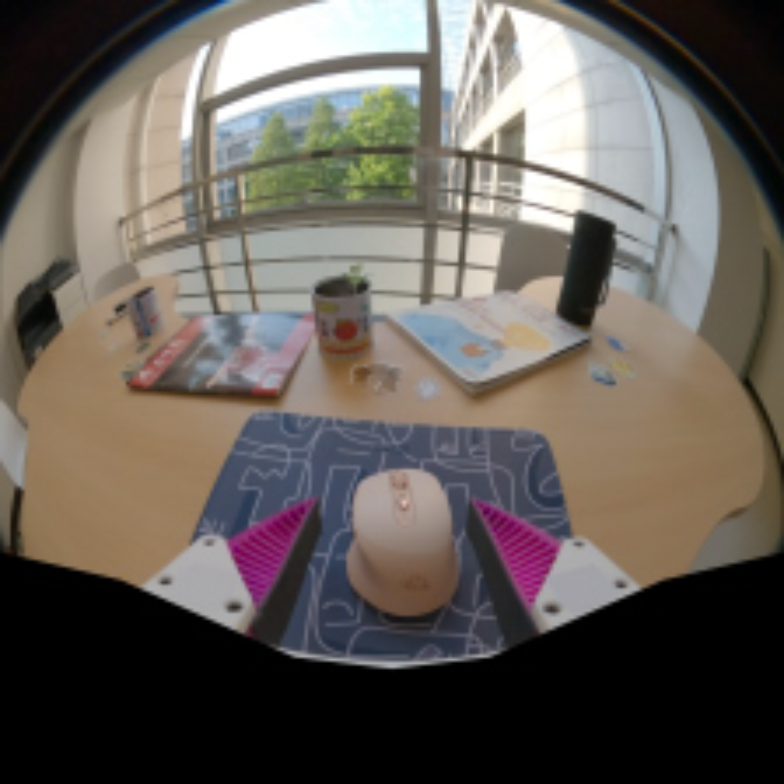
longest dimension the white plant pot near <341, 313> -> 9.6 cm.
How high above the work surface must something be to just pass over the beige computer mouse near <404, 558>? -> 5.0 cm.
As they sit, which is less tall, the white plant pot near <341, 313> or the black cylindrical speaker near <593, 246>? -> The white plant pot.
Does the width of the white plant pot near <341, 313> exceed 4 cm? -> Yes.
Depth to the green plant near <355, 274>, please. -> 34.8 cm.
